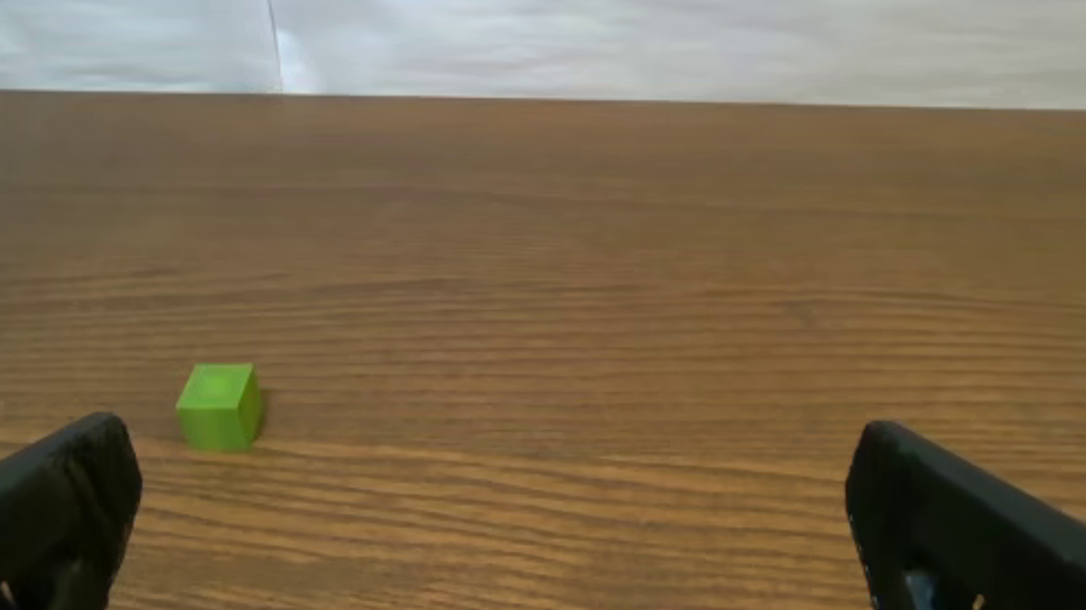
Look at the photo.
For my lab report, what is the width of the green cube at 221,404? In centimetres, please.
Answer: approximately 3.4 cm
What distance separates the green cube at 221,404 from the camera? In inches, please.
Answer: approximately 12.1 in
